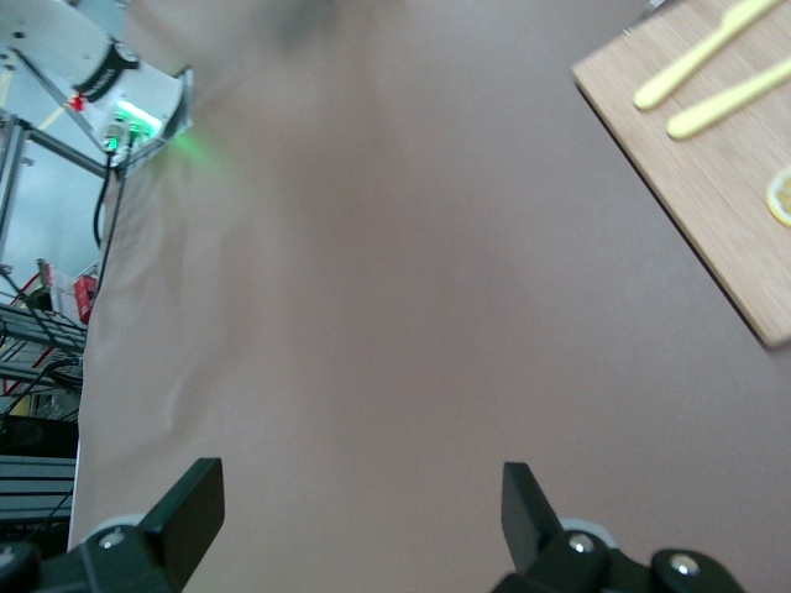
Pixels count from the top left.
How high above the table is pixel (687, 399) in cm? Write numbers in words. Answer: zero centimetres
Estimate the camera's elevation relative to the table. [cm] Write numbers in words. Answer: forty-three centimetres
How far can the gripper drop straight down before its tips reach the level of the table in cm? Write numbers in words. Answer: twenty-eight centimetres
